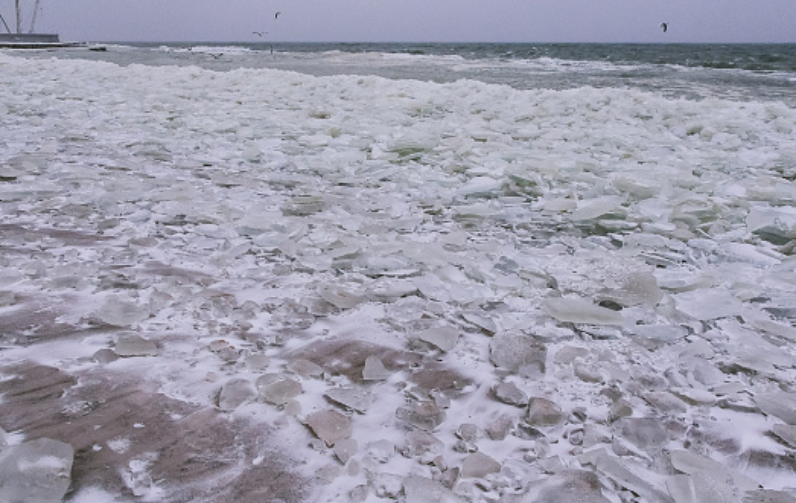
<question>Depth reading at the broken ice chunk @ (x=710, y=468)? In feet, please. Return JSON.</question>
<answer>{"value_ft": 6.2}</answer>
